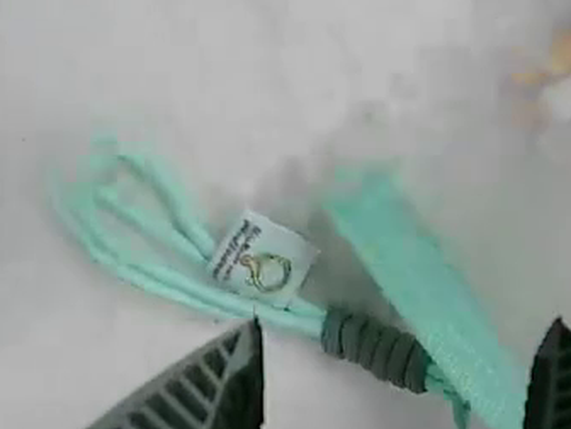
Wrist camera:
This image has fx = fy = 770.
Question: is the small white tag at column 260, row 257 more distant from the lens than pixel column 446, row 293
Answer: Yes

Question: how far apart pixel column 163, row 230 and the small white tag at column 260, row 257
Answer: 33 mm

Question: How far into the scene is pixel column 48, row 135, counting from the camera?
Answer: 249 mm

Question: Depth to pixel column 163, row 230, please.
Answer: 254 mm

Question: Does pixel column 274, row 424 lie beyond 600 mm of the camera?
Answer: No

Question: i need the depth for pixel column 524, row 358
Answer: 256 mm

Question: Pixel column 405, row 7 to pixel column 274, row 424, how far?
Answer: 145 mm

